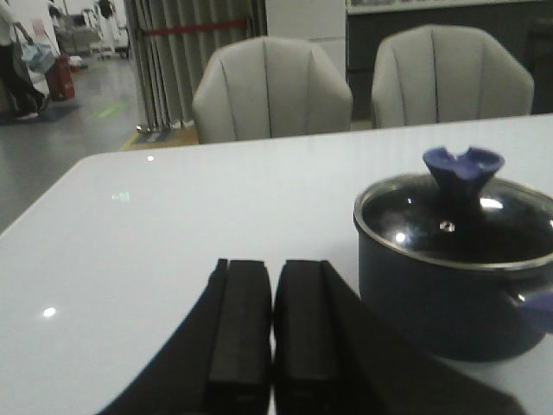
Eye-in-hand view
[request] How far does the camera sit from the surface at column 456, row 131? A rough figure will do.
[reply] 86 cm
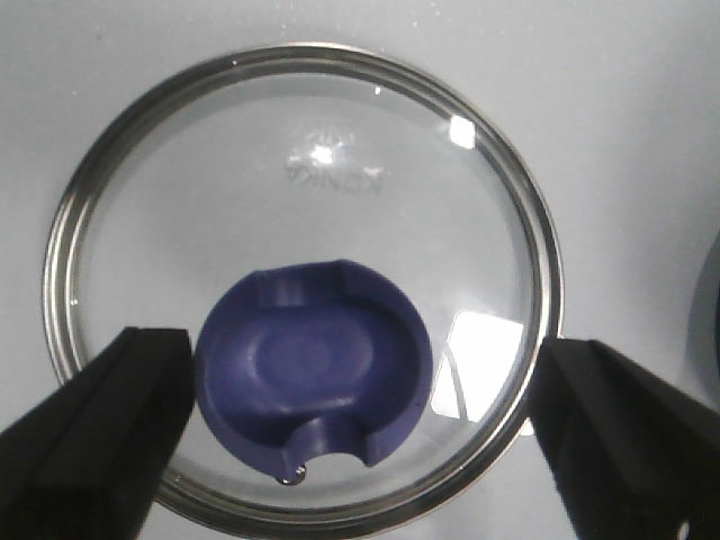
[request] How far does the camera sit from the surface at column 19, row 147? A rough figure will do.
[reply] 18 cm
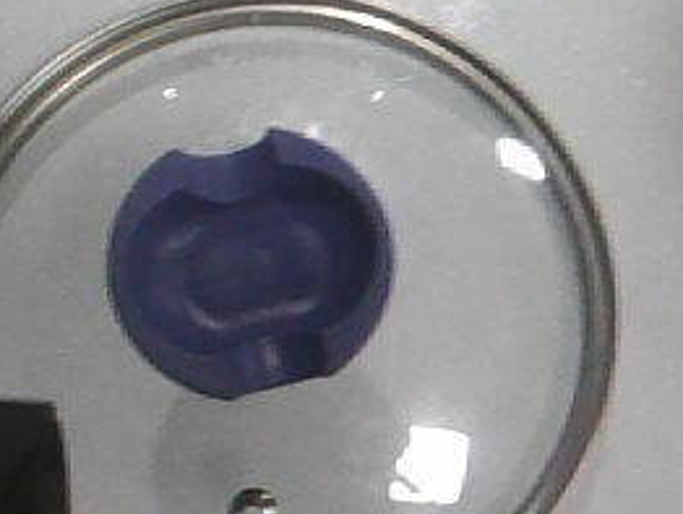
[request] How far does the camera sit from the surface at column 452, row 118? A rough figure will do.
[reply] 34 cm
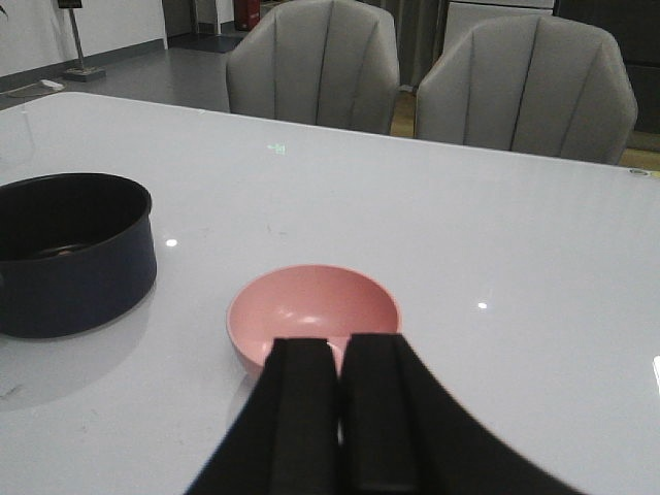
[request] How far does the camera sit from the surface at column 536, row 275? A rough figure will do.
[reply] 55 cm
